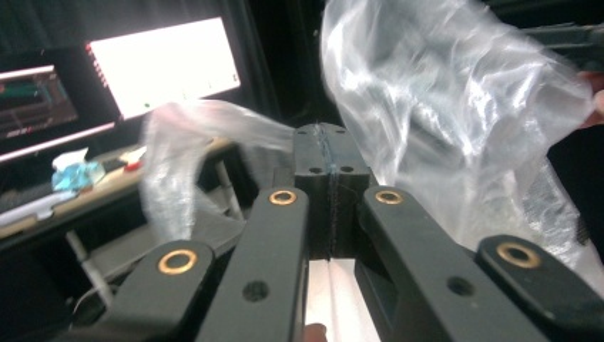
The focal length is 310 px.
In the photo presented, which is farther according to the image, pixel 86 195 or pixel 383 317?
pixel 86 195

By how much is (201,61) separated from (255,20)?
1.265 feet

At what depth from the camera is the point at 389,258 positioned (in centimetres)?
6.4

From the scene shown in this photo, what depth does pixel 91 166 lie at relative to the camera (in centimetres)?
109.8

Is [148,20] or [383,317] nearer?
[383,317]

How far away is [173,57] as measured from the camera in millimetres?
1455

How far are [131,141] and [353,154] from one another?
1666 millimetres

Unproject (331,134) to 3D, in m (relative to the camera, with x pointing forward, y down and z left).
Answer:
(0.117, -0.014, -0.011)

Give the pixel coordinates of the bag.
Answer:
(456,107)

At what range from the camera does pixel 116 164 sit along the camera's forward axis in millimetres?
1238

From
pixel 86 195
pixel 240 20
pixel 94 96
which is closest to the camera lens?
pixel 86 195

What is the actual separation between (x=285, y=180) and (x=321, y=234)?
2.0 centimetres

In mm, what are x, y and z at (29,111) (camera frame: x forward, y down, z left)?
(1163, -226, 1036)

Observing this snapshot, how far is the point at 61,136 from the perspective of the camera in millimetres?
1238

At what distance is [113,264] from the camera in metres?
1.48

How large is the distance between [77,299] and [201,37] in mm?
1377

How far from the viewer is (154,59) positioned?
4.635 feet

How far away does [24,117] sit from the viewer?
1156 mm
